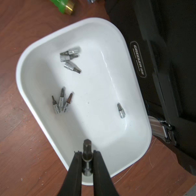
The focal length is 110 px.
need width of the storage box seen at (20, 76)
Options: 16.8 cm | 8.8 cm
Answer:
16.8 cm
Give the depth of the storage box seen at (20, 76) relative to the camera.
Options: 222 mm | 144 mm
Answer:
144 mm
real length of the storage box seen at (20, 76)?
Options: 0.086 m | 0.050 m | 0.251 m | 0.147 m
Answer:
0.251 m
